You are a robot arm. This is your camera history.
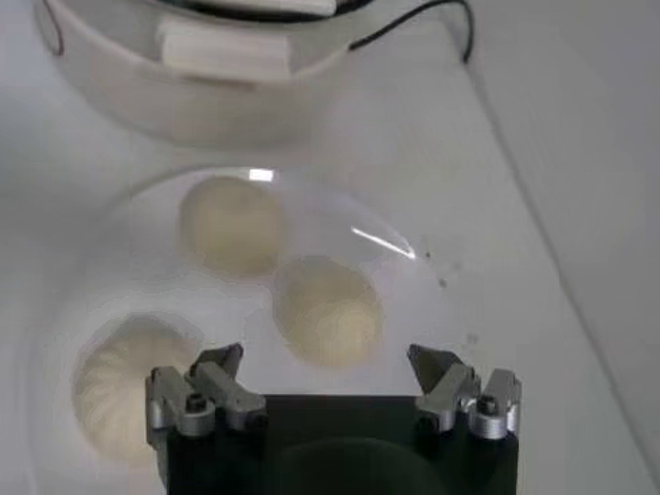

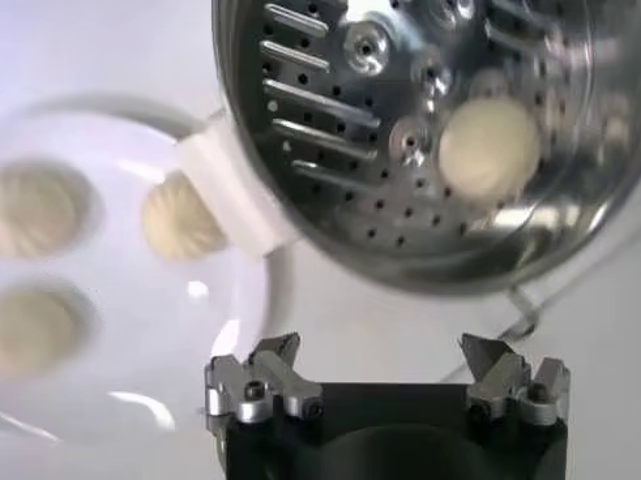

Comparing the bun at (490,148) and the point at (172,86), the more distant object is the point at (172,86).
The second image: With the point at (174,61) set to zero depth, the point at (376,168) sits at -10 centimeters.
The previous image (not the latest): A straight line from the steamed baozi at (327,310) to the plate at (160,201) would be 16 centimeters long.
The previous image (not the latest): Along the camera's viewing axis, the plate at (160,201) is 33 centimeters out.
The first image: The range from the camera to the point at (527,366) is 40 centimeters.
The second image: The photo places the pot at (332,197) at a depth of 32 centimeters.
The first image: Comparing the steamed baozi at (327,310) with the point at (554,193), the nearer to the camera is the steamed baozi at (327,310).
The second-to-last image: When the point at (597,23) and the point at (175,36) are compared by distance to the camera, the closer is the point at (175,36).
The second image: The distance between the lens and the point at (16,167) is 40 centimeters.
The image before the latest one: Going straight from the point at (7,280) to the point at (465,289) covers 37 centimeters.
